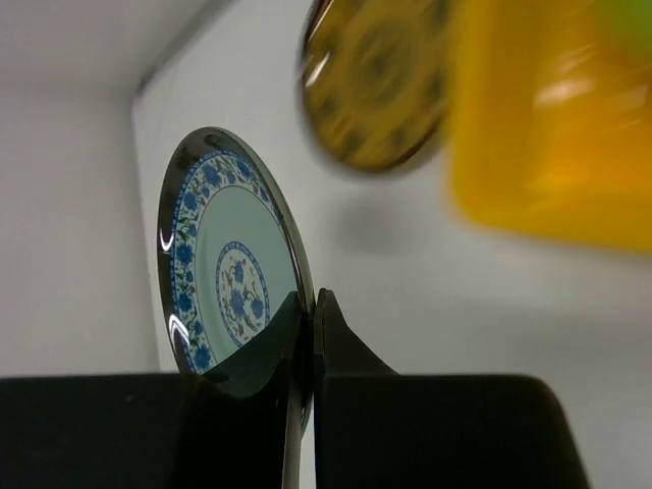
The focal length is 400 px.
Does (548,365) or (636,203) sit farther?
(548,365)

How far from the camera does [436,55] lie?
23.7 cm

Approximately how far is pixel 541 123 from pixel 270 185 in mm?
136

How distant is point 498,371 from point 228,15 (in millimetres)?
427

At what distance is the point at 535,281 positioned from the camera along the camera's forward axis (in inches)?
8.26

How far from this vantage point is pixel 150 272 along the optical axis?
0.764 metres

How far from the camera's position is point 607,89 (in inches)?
6.74

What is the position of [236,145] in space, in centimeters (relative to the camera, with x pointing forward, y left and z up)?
(15.8, 3.6, 4.0)

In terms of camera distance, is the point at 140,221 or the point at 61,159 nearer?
the point at 61,159

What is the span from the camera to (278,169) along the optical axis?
0.383 meters

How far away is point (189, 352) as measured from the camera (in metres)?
0.222

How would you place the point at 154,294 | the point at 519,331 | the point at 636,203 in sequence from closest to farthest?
the point at 636,203 < the point at 519,331 < the point at 154,294

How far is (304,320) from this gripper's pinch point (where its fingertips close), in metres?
0.036

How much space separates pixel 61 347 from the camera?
0.691 metres

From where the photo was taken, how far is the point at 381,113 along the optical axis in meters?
0.274

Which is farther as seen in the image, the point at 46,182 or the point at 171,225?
the point at 46,182

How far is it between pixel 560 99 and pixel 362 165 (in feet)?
0.432

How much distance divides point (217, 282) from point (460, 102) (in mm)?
138

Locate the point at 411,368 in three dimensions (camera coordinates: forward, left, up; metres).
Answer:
(0.281, -0.058, -0.084)

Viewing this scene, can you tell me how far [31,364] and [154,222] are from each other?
309 mm

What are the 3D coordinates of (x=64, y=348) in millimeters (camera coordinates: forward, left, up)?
(694, 459, -177)

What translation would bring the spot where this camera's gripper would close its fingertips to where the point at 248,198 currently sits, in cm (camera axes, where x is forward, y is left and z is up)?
(1.7, 2.8, 4.0)

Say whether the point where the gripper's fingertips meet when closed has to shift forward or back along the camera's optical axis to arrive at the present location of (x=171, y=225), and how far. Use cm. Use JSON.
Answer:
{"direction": "forward", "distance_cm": 7.2}

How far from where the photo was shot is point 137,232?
764 mm

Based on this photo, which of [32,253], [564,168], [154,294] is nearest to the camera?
[564,168]

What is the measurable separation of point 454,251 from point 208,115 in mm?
369

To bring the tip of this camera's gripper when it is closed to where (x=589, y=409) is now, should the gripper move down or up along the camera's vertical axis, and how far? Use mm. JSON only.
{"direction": "down", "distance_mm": 60}
